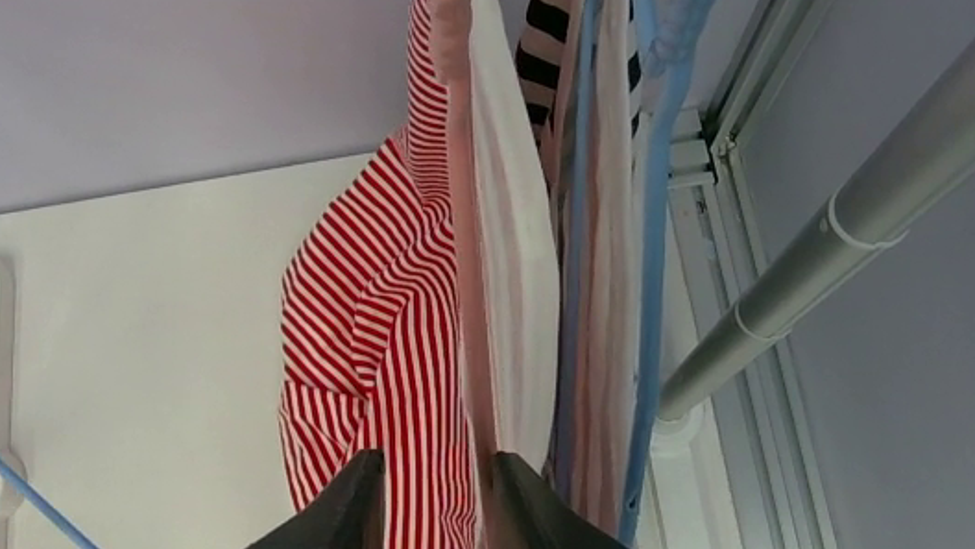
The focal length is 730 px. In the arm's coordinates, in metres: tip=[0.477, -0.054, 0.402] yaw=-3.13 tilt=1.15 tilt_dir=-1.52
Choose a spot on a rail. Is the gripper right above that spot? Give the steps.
Rail: at (881, 176)
Where the gripper would land: (486, 541)
Gap right in the image ≈ 0.107 m
Gap up in the image ≈ 0.070 m
Image right, in the arm's axes = (cos(yaw), sin(yaw)) = (cos(-3.13), sin(-3.13)) = (-1.000, -0.012)
Image up, in the arm's axes = (-sin(yaw), cos(yaw)) = (0.012, -1.000)
Move = gap right × image right + gap up × image up = 0.107 × (-1.000, -0.012) + 0.070 × (0.012, -1.000) = (-0.106, -0.071) m
New position = tip + move = (0.477, -0.054) + (-0.106, -0.071) = (0.371, -0.125) m
Distance to move = √((-0.106)² + (-0.071)²) = 0.128 m
Lined up (within 0.02 m)? 0.128 ≥ 0.02, so no
